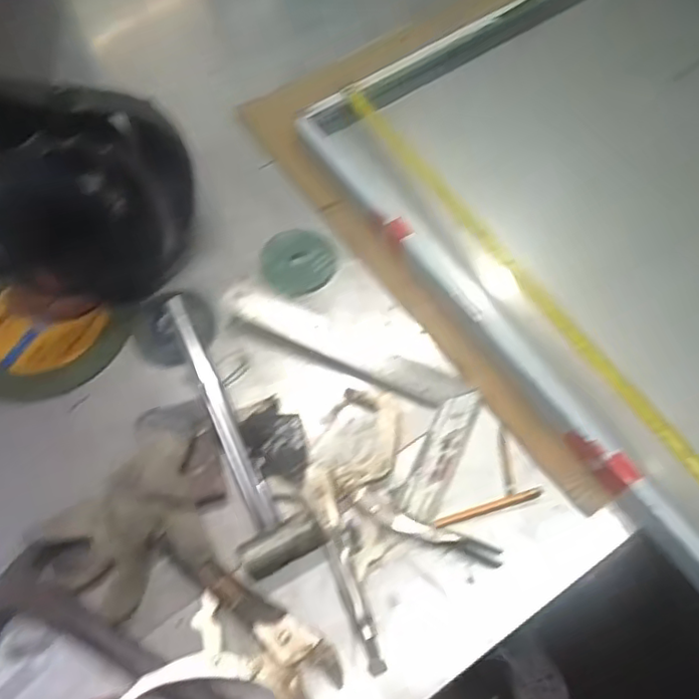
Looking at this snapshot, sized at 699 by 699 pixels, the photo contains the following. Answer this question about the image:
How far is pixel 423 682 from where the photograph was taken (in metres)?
0.524

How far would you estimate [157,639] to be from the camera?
54.2 centimetres

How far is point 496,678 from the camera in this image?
3.829 feet

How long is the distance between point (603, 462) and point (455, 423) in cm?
14.2

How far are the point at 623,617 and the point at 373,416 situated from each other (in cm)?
95.5

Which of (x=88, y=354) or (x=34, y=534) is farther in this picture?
(x=88, y=354)

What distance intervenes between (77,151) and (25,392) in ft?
0.869

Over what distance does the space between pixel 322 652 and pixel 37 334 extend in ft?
1.532

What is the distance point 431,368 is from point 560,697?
0.875 m

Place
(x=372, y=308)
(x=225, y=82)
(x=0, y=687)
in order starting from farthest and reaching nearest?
(x=225, y=82)
(x=372, y=308)
(x=0, y=687)

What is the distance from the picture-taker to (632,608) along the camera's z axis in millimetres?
1250

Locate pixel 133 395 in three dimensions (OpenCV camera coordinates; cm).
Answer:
(-23.5, 5.0, 66.0)

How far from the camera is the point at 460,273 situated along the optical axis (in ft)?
2.449

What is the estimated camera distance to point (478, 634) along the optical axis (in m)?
0.537

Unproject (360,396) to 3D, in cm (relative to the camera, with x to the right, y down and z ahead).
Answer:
(1.1, 4.9, 63.7)

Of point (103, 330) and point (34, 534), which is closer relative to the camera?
point (34, 534)

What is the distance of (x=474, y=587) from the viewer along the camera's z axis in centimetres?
55.0

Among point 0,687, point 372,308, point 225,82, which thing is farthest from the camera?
point 225,82

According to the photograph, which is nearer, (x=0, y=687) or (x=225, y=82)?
(x=0, y=687)

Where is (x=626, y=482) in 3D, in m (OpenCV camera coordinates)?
(0.252, 0.121, 0.553)

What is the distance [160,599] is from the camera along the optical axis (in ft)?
1.841

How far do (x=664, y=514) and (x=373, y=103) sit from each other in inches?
23.72

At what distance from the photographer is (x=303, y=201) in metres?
0.784
